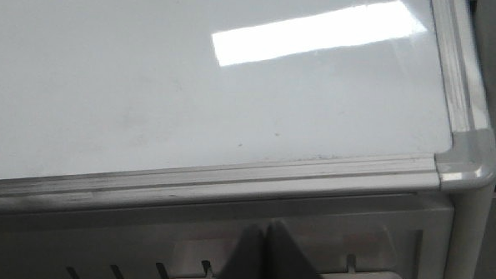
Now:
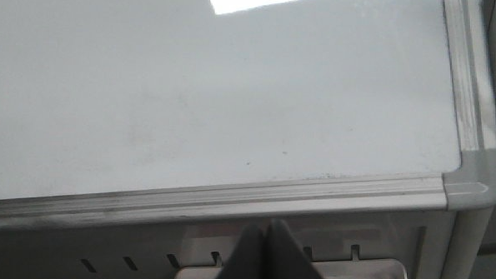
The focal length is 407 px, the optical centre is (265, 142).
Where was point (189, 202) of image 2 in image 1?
[180, 183]
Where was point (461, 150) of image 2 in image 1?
[452, 131]
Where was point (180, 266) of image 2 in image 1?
[169, 277]
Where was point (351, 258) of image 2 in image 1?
[347, 270]
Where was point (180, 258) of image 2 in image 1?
[169, 267]
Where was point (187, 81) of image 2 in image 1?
[184, 67]
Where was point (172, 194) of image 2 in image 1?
[163, 175]
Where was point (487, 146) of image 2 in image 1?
[477, 127]
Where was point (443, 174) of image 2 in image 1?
[435, 154]
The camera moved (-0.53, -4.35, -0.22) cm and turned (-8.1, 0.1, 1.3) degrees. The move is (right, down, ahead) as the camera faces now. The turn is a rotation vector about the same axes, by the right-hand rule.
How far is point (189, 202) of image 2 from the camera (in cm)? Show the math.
Same point in image 1: (180, 183)
Lens distortion: small
Corrected for the turn = (180, 183) rotated by (8.1, -0.1, -1.3) degrees = (180, 127)
Parallax in y = 127 − 202 = -75 px
Pixels from centre = 127 − 142 = -15 px
Depth = (focal length × move down − pixels from centre × move ahead) / parallax = (407 × (-4.35) − (-15) × (-0.22)) / (-75) = (-1770.45 − 3.3) / (-75) = -1773.75 / (-75) = 23.6 cm
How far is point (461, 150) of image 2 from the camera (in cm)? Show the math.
Same point in image 1: (452, 131)
Lens distortion: small
Corrected for the turn = (452, 131) rotated by (8.1, -0.1, -1.3) degrees = (453, 69)
Parallax in y = 69 − 150 = -81 px
Pixels from centre = 69 − 142 = -73 px
Depth = (focal length × move down − pixels from centre × move ahead) / parallax = (407 × (-4.35) − (-73) × (-0.22)) / (-81) = (-1770.45 − 16.06) / (-81) = -1786.51 / (-81) = 22.1 cm
